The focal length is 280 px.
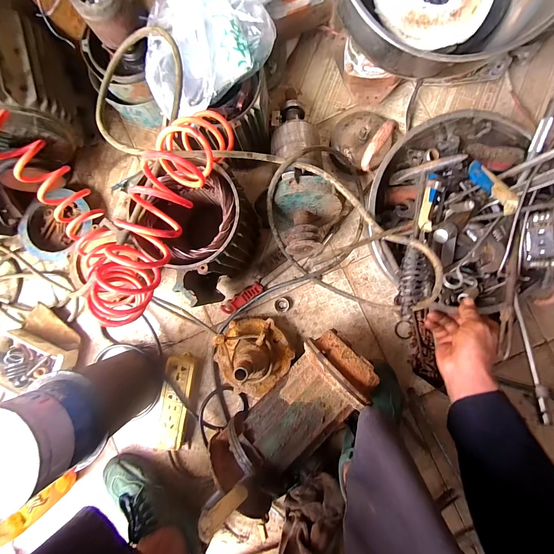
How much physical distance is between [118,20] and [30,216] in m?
0.425

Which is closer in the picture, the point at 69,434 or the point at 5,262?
the point at 69,434

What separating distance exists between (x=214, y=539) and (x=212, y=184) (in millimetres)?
700

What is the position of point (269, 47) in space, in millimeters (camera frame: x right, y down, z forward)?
(-12, -352, 422)

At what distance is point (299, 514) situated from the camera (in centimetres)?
55.7

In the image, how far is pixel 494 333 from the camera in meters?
0.384

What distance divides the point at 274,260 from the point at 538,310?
0.540 m

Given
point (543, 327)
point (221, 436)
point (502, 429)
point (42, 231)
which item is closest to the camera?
point (502, 429)

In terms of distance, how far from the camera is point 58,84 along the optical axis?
54.7cm

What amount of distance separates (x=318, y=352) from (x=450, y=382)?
0.621 feet

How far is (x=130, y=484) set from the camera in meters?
0.544

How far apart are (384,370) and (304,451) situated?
8.17 inches

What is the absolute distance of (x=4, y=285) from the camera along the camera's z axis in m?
0.625

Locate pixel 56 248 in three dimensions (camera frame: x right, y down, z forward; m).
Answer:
(-0.510, -0.065, 0.635)

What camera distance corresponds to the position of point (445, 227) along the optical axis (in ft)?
1.261

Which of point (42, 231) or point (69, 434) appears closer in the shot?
point (69, 434)

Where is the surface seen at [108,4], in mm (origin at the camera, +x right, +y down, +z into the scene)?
(-258, -417, 421)

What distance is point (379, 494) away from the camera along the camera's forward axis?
31.5cm

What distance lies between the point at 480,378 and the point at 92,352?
0.720 m

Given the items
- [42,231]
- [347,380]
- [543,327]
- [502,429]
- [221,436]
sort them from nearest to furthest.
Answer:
[502,429] < [347,380] < [221,436] < [543,327] < [42,231]

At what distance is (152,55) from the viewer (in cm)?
43.6

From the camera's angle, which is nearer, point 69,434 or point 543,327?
point 69,434

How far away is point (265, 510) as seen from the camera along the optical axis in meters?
0.459
